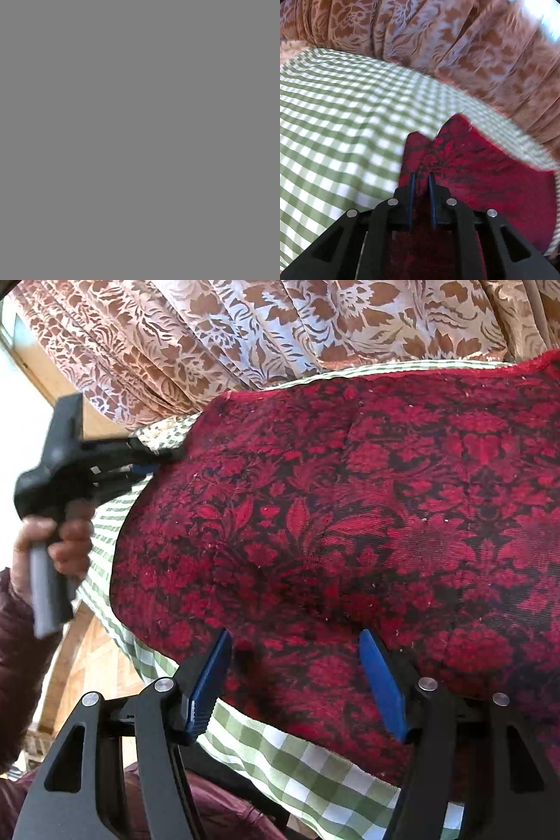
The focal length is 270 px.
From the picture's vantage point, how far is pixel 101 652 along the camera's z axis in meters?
1.275

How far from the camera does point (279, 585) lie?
0.457 feet

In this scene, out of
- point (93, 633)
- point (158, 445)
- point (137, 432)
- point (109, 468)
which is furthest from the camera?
point (93, 633)

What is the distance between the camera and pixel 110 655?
1.209 meters

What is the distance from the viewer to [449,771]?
0.034m

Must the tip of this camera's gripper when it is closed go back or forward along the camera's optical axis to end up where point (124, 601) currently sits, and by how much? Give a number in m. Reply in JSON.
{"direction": "forward", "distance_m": 0.075}

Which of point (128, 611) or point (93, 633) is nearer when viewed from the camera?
point (128, 611)

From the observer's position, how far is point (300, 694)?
0.109m

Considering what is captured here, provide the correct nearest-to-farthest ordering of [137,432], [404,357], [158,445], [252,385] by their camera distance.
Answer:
[404,357] → [252,385] → [158,445] → [137,432]

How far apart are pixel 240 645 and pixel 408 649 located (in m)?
0.083

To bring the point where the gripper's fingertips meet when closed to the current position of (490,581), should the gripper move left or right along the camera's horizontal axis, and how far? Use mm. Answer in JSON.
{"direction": "right", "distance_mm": 76}

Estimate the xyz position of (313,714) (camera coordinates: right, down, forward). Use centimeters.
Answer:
(1.4, 6.7, 10.1)

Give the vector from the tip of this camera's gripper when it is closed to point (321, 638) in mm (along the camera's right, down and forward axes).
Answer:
(10, -3, -7)

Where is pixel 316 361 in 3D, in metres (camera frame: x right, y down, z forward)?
(0.066, -0.402, 0.423)

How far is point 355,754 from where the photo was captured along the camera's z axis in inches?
3.41

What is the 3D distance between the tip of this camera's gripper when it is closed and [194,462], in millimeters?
179

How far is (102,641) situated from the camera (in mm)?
1322

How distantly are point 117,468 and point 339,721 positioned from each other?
0.249 meters

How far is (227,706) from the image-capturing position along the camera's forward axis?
15.6 centimetres

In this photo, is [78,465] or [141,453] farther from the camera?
[141,453]

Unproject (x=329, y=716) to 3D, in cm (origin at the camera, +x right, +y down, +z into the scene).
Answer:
(2.0, 6.7, 9.8)

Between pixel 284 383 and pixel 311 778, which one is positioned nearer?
pixel 311 778

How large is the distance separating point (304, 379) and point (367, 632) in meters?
0.504

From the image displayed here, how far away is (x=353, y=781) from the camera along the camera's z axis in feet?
0.316

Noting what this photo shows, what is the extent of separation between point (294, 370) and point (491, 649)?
1.975 feet

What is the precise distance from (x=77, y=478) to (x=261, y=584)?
17.7cm

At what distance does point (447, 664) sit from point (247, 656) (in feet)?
0.312
